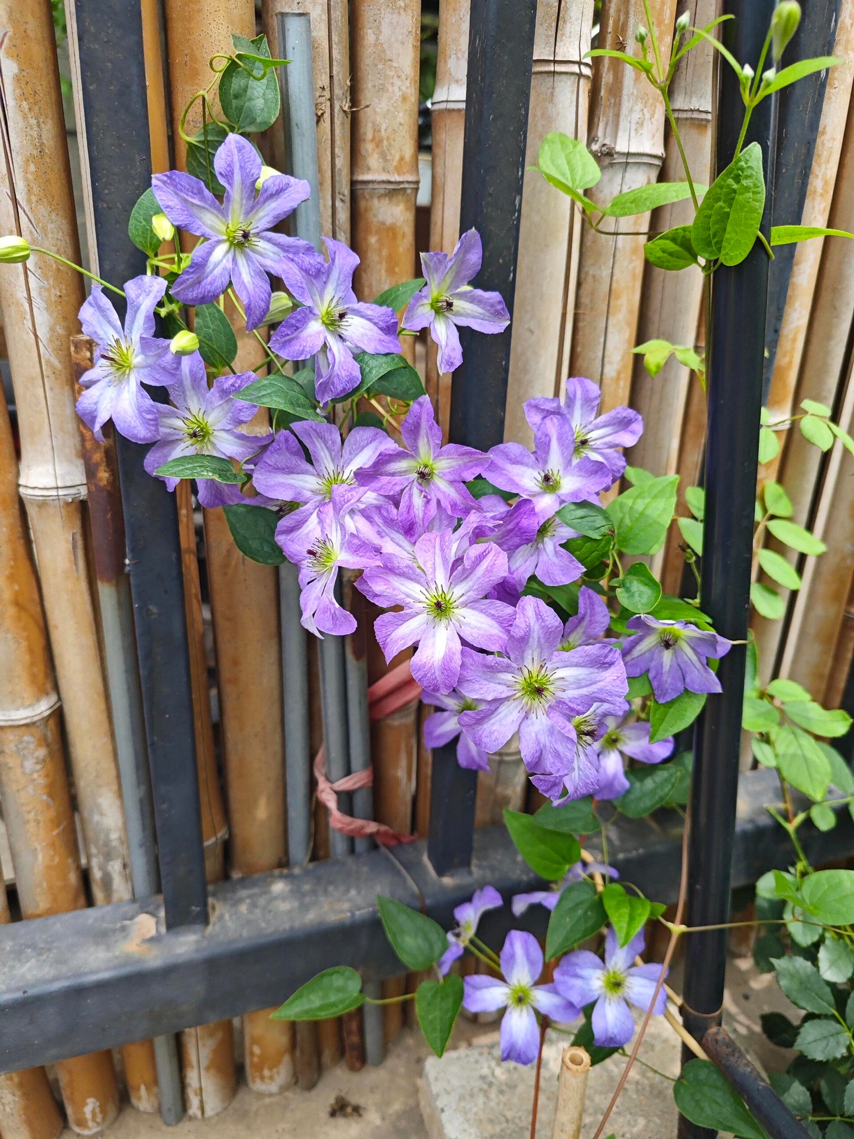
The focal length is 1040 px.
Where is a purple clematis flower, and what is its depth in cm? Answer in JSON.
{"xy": [543, 700], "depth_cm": 46.3}
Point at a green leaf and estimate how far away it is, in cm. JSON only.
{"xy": [731, 210], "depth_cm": 43.0}
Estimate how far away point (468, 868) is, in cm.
67.7
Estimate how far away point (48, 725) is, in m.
0.615
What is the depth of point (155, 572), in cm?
53.9
